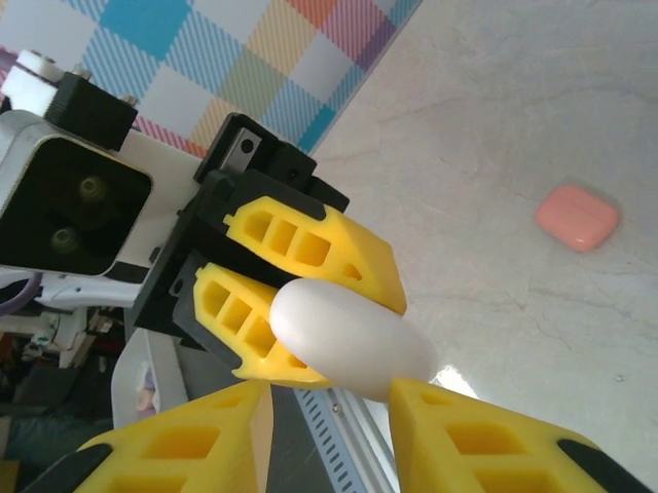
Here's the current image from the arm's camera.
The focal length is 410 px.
Operator: Wider than 0.033 m? I mean the small coral-pink case at (581, 220).
Robot: yep
